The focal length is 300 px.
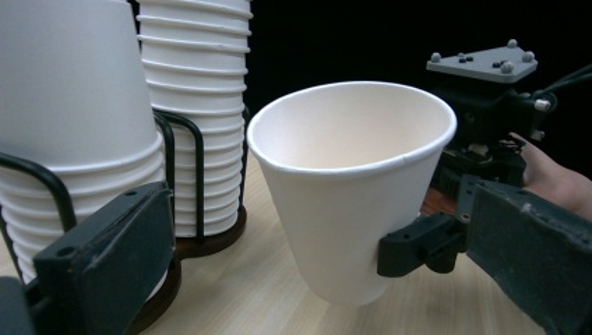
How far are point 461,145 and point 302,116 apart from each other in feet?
0.349

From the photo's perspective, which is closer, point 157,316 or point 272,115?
point 272,115

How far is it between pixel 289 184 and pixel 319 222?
0.075ft

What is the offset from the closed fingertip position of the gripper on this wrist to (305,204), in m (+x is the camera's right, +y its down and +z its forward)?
(-0.006, 0.008, 0.014)

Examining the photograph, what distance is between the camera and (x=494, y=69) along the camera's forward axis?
0.560 ft

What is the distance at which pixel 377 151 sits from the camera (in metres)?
0.175

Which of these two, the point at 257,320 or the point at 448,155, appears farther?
the point at 257,320

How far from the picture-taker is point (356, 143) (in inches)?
7.04

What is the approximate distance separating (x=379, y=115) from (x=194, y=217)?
0.180 meters

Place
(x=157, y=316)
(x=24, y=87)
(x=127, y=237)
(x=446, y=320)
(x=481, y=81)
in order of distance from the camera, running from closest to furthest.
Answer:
(x=127, y=237), (x=24, y=87), (x=481, y=81), (x=157, y=316), (x=446, y=320)

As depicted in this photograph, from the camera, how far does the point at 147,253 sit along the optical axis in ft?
0.240

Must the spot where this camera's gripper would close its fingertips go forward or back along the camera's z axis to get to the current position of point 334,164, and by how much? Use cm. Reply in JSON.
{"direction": "forward", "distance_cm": 6.7}

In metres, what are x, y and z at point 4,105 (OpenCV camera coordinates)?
(-0.132, -0.028, 0.137)

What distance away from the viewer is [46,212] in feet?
0.501

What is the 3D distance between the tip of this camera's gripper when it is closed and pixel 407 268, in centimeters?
6.4

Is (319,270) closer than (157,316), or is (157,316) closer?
(319,270)

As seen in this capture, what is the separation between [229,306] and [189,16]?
21.3cm

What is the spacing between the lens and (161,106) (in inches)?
8.86

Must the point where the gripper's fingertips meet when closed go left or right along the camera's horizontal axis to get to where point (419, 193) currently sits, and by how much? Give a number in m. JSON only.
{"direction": "right", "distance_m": 0.046}

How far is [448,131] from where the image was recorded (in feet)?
0.404

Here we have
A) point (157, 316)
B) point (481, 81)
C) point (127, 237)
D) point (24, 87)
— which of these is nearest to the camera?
point (127, 237)

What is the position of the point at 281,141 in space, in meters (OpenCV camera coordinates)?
(-0.008, -0.014, 0.164)

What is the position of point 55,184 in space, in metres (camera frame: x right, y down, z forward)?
(-0.113, 0.008, 0.141)

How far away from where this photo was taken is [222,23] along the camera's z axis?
21.7cm

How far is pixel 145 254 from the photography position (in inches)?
2.85

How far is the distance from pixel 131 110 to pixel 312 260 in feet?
0.413

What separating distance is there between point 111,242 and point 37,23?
0.410ft
